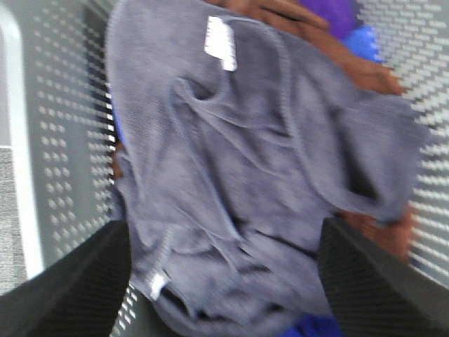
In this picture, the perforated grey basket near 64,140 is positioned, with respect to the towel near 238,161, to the left.
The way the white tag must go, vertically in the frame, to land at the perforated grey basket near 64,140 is down.
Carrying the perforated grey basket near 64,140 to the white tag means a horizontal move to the right in the frame.
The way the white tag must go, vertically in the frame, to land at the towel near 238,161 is down.
